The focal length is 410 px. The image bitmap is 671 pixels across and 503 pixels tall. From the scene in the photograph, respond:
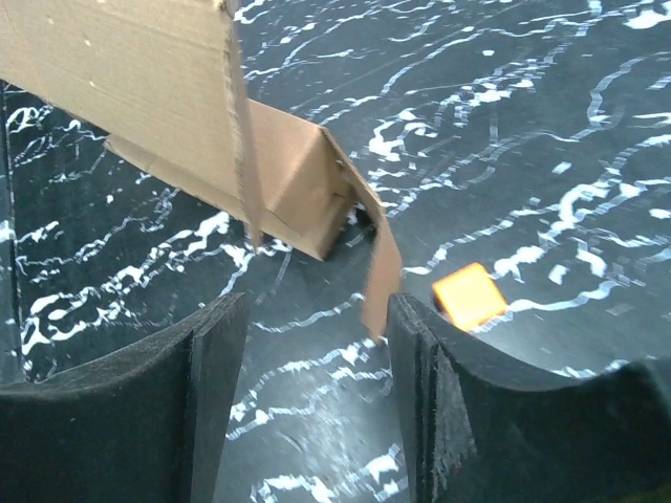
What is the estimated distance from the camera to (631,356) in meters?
0.221

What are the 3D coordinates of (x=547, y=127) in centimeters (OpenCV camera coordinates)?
(13.9, -8.4, 26.8)

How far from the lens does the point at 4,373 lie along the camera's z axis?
0.318 meters

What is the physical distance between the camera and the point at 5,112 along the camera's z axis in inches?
15.90

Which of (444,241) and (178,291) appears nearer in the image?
(444,241)

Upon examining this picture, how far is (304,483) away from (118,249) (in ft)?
0.728

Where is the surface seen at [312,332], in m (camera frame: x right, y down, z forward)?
(-0.015, 0.050, 0.267)

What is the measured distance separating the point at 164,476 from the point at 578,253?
0.244 m

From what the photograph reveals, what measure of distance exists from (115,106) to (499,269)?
23.3cm

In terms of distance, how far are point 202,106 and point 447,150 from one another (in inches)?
6.82

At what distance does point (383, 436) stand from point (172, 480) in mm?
177

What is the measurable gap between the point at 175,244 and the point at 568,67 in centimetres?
30.6

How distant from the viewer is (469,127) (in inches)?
11.08

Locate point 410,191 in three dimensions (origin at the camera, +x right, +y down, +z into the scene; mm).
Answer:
(50, -43, 278)

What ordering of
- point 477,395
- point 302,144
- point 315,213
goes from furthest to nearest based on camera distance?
point 315,213, point 302,144, point 477,395

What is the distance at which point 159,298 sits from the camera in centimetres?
30.2

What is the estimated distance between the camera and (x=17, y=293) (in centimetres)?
33.9

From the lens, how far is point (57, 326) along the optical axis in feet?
1.039

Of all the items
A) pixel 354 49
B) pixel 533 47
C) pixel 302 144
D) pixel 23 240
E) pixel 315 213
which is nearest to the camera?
pixel 302 144

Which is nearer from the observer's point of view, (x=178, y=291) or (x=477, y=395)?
(x=477, y=395)

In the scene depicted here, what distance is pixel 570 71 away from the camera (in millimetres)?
275

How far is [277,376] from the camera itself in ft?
0.868

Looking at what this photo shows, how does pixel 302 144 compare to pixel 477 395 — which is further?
pixel 302 144
